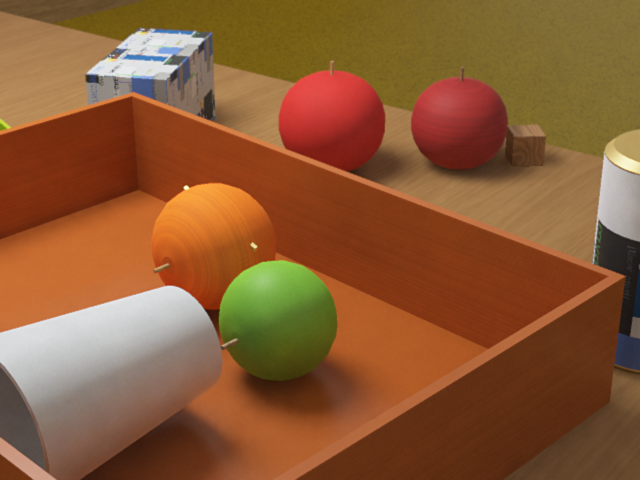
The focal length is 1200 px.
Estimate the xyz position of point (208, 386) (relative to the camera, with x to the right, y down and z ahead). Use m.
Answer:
(-0.055, 0.072, 0.592)

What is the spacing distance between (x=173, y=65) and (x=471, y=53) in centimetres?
319.9

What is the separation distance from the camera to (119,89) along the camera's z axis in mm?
888

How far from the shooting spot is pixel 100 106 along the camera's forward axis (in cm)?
82.8

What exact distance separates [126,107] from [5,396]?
316 millimetres

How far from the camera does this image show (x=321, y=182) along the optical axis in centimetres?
73.2

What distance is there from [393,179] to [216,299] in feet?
0.838

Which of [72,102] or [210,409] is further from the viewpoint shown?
[72,102]

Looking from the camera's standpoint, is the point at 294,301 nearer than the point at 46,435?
No

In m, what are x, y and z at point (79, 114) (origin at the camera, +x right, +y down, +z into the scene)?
(-0.164, -0.085, 0.818)

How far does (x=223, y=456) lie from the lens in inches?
23.05

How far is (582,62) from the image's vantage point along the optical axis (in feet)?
12.853

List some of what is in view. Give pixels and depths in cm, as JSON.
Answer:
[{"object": "cube", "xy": [525, 145], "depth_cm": 91.7}]

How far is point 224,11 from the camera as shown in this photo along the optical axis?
4.477 m

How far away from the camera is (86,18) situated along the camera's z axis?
439.1cm

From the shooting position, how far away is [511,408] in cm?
55.8

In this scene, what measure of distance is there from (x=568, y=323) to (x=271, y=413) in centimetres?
15.9

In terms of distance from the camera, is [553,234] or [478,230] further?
[553,234]
